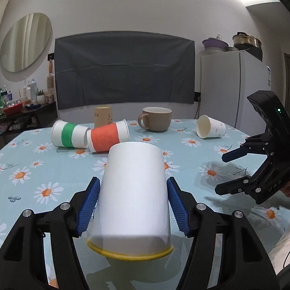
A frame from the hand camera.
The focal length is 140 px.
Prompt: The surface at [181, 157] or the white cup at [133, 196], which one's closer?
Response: the white cup at [133, 196]

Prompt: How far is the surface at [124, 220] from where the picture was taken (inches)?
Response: 3.1 in

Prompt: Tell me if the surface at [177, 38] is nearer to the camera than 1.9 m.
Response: yes

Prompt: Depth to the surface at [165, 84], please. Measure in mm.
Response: 1029 mm

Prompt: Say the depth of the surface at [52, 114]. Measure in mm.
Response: 818 mm

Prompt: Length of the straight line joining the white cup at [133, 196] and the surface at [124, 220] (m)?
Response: 0.019 m

